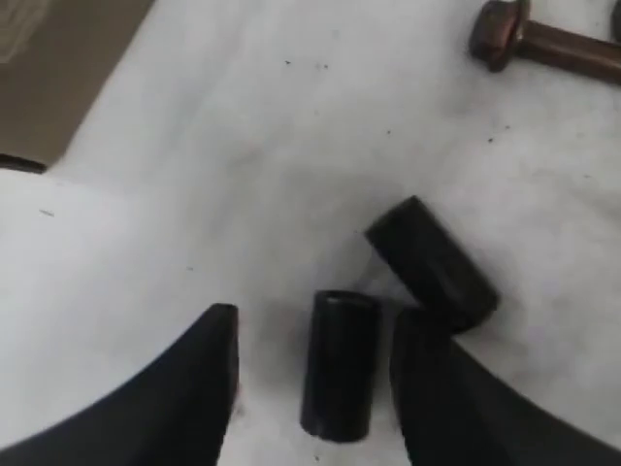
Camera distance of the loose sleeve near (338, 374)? 11.6cm.
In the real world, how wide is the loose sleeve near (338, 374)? 1.7cm.
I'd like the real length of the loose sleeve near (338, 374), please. 3.5cm.
